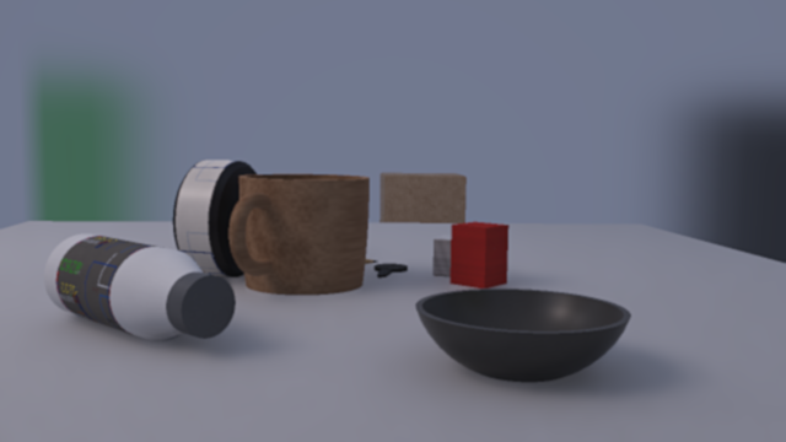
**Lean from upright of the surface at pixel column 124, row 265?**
43°

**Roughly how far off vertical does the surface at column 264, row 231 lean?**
3°

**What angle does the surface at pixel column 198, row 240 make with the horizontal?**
75°

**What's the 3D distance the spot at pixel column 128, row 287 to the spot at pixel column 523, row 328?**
0.193m

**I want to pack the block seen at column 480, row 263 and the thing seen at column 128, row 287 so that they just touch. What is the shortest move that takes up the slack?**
0.209m

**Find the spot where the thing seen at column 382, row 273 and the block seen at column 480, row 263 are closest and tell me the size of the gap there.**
0.050m

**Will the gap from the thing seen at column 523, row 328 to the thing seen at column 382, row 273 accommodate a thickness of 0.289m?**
no

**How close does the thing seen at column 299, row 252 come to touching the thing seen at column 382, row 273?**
0.017m

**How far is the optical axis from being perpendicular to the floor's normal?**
6°

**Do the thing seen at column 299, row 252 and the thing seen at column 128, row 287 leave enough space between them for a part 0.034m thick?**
yes

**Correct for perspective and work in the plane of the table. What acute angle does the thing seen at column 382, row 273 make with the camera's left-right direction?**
85°

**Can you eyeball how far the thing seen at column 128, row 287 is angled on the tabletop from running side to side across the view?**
43°

